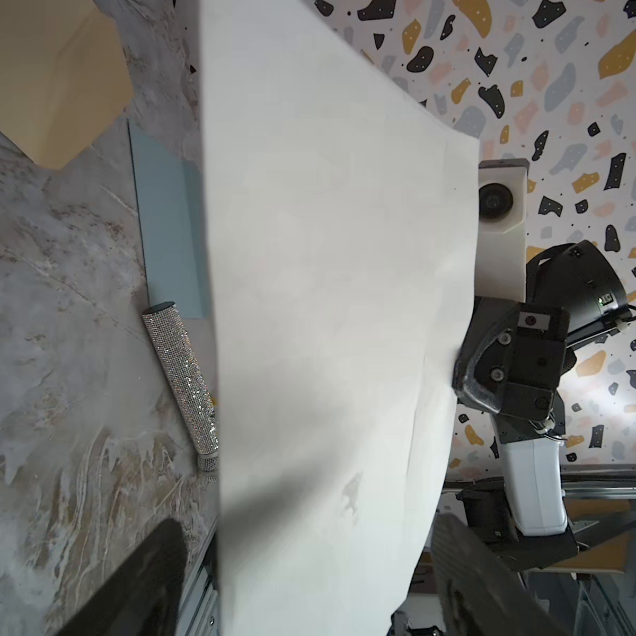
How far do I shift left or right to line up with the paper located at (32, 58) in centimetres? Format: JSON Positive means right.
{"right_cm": -23.7}
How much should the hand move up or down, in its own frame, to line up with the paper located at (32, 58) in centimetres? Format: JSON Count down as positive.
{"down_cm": -14.6}
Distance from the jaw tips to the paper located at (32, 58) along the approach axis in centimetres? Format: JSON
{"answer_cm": 30.8}
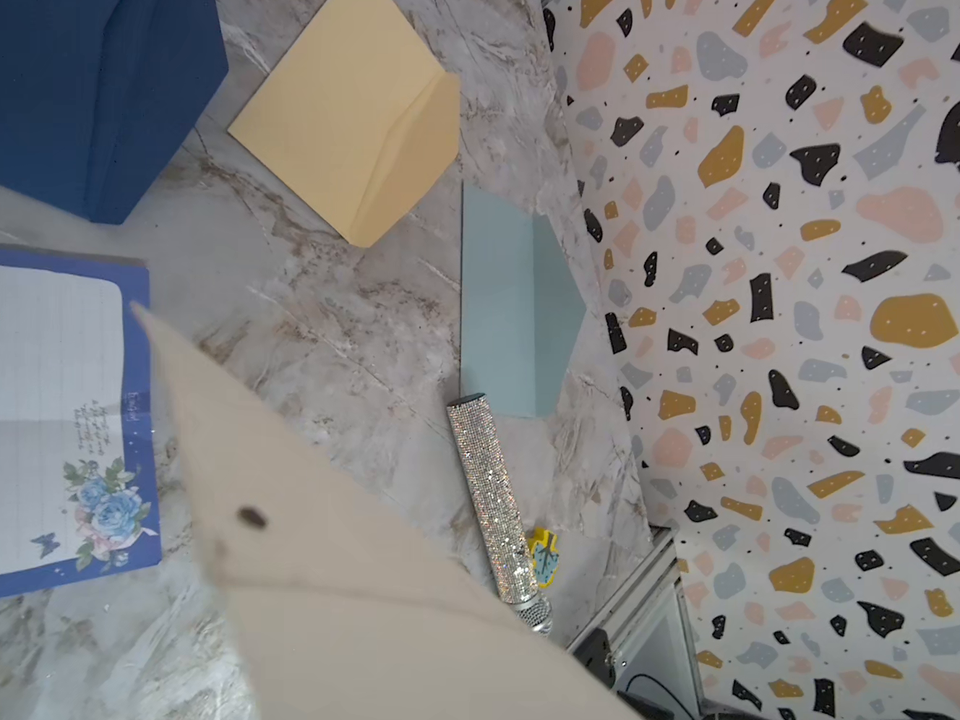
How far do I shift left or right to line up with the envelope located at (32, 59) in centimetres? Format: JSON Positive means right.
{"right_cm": -23.8}
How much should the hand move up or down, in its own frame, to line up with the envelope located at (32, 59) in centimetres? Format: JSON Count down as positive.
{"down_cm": -12.0}
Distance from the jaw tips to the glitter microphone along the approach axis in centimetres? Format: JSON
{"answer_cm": 31.3}
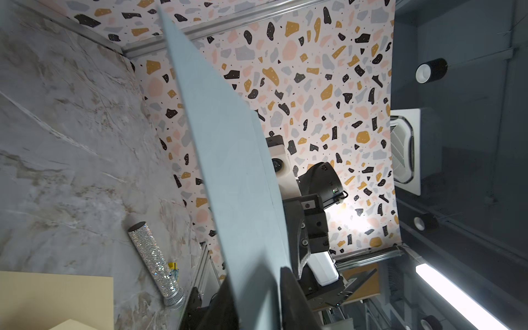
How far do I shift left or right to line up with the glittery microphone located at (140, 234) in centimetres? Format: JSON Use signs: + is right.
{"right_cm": -26.7}
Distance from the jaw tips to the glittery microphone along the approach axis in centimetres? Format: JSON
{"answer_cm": 24.5}
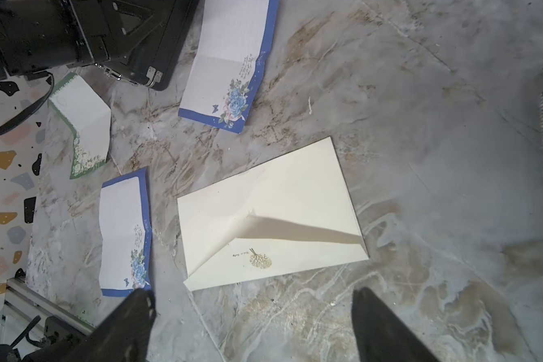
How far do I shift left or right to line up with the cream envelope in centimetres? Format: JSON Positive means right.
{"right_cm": 1.7}
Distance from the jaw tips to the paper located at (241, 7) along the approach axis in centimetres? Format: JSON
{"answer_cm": 32.8}
